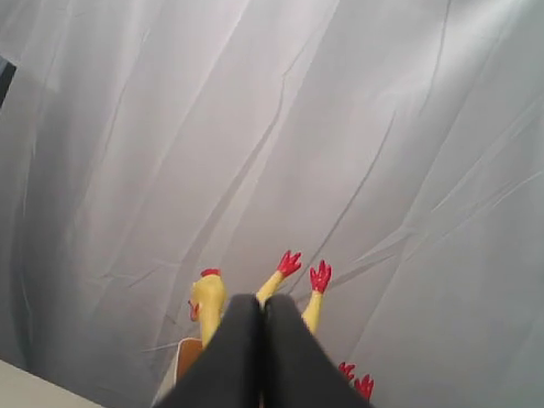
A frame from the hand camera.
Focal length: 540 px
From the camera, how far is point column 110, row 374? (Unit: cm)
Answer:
Around 88.5 cm
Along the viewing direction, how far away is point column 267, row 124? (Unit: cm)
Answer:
Around 81.9 cm
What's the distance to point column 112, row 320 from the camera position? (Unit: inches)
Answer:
Around 34.4 in
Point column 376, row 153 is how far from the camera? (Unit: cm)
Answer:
Around 85.3 cm
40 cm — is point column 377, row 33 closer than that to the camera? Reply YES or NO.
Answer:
NO
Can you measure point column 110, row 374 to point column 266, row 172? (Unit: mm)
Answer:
Around 416 mm
